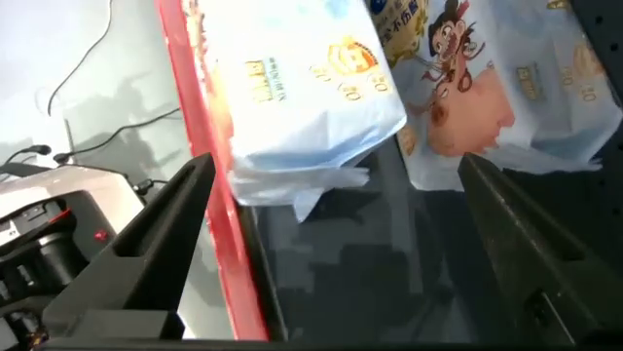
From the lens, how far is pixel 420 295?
0.744 ft

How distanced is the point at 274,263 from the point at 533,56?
18.6cm

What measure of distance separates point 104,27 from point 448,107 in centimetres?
140.9

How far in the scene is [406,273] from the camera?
0.750 feet

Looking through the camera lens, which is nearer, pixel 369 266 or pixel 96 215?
pixel 369 266

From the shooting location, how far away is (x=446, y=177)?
0.219 meters

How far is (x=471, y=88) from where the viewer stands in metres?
0.168

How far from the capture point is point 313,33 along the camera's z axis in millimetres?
135

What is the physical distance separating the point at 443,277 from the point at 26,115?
136.7 centimetres

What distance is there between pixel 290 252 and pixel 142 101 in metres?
1.150

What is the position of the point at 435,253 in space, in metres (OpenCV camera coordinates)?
(0.094, 0.058, 0.237)

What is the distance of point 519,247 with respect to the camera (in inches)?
3.47

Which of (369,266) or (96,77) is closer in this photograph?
(369,266)

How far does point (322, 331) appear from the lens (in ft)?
0.677

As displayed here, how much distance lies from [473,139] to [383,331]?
0.138 meters

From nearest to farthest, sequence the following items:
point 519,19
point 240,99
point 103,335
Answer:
point 103,335 → point 240,99 → point 519,19

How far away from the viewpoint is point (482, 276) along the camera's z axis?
0.791ft

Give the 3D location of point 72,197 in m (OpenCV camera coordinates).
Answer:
(-0.624, 0.058, 0.826)

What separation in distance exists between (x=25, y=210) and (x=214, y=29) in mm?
964

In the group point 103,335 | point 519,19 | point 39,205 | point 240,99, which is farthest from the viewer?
point 39,205

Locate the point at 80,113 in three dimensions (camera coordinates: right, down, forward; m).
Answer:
(-0.803, -0.215, 1.098)

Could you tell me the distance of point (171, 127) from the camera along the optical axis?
1142 millimetres

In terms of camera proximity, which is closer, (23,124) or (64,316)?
(64,316)
